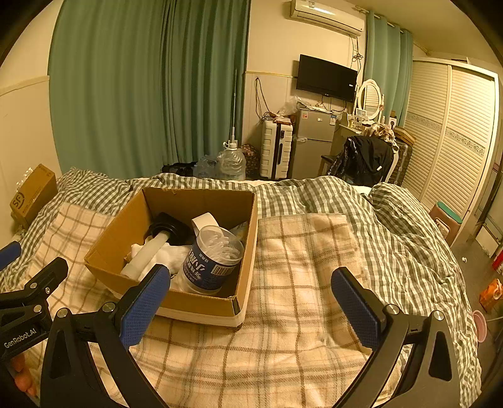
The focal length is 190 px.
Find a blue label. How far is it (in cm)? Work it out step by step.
Pixel: (207, 274)
Opposite edges: (186, 256), (224, 280)
Size in pixels = sqrt((224 - 186)^2 + (280 - 256)^2) = 45 px
Real size ≈ 5.3 cm
Distance from the camera = focal length * real size / size in pixels = 190 * 5.3 / 45 = 22.4 cm
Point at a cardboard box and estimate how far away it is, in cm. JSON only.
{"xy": [233, 207], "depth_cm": 32.2}
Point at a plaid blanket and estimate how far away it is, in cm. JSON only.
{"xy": [390, 221], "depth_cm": 42.2}
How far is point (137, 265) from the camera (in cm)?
21.7
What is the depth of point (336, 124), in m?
1.92
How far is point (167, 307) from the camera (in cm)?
19.1
